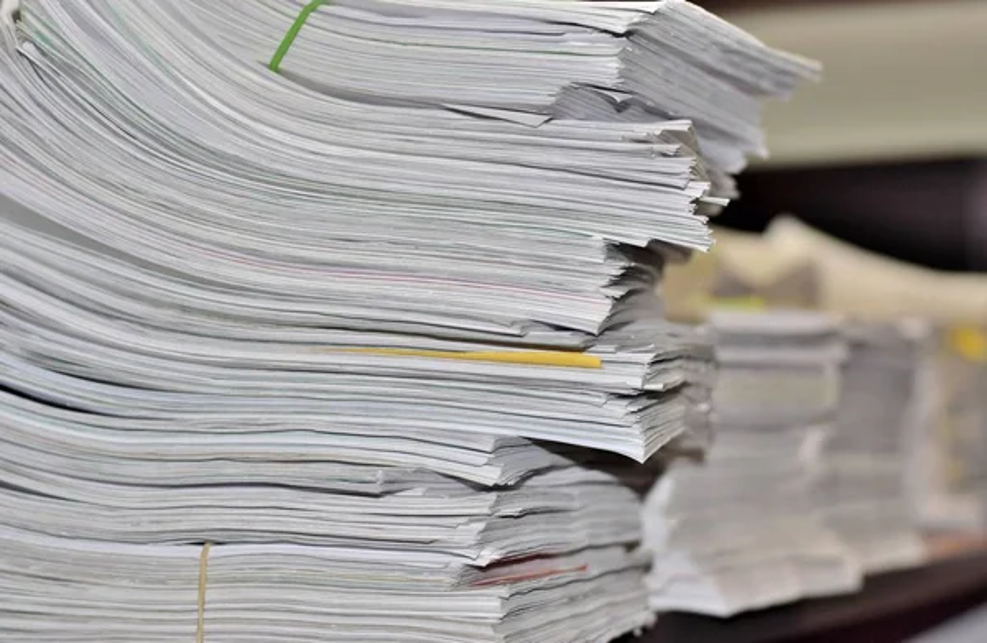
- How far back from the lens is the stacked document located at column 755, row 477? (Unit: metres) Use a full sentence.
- The camera is separated from the stacked document located at column 755, row 477 by 1.134 metres.
